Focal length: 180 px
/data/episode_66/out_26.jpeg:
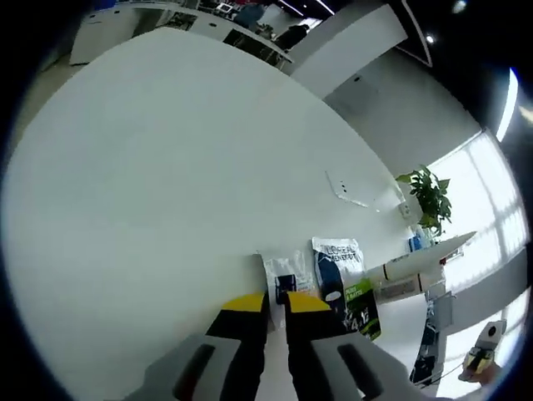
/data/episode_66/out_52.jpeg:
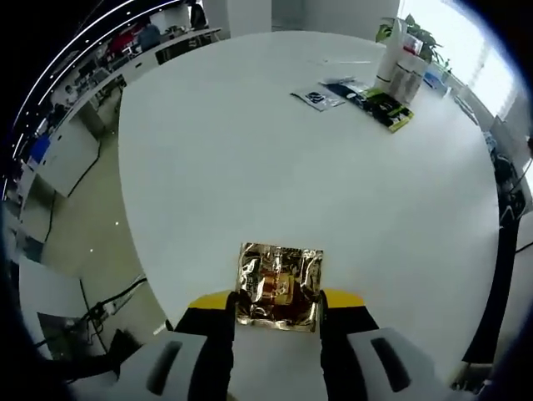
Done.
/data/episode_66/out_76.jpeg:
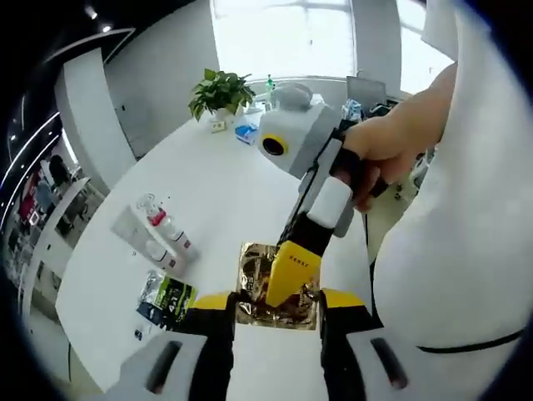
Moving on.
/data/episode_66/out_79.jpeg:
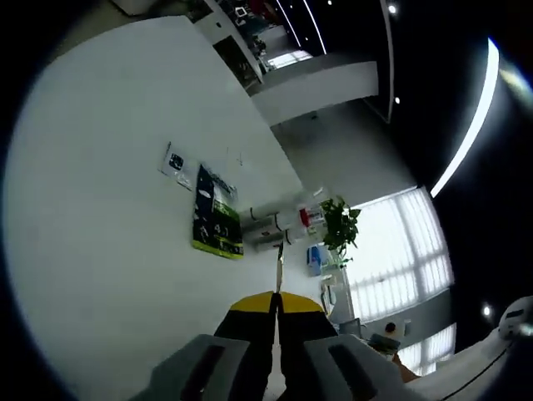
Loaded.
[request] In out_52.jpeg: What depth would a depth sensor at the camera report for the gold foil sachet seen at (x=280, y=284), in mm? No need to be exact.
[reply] 117 mm.
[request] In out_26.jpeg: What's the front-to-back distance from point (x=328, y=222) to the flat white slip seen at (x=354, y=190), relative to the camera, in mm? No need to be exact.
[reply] My estimate is 127 mm.
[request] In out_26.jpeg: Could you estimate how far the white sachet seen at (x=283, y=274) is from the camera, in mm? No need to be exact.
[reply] It's about 135 mm away.
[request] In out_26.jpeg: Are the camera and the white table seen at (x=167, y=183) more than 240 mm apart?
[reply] No.
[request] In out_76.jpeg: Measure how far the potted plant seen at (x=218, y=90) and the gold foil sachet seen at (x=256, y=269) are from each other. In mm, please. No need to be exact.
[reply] 916 mm
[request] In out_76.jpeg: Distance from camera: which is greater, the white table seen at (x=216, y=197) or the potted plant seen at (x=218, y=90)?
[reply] My answer is the potted plant.
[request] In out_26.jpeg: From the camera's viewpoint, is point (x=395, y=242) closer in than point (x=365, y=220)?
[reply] No.
